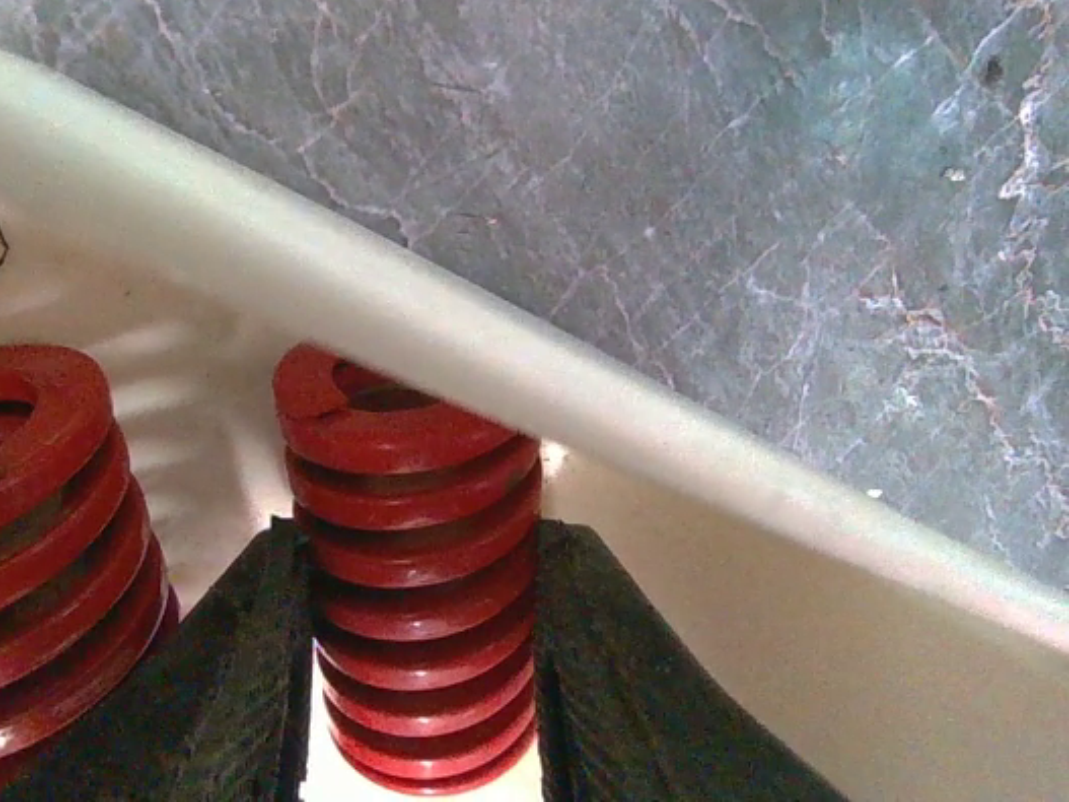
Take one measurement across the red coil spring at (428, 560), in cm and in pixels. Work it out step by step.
True size ≈ 2.5 cm
Opposite edges: (316, 579), (535, 543)
Apparent size = √((535 - 316)² + (579 - 543)²) = 222 px
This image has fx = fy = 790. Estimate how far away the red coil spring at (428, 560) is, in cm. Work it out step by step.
Distance = focal length · true size / apparent size = 790 · 2.5 / 222 = 8.9 cm
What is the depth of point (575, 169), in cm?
10.8
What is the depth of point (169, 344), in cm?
9.3
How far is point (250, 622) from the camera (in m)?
0.07
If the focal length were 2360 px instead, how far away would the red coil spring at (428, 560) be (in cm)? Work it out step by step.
Distance = focal length · true size / apparent size = 2360 · 2.5 / 222 = 26.6 cm
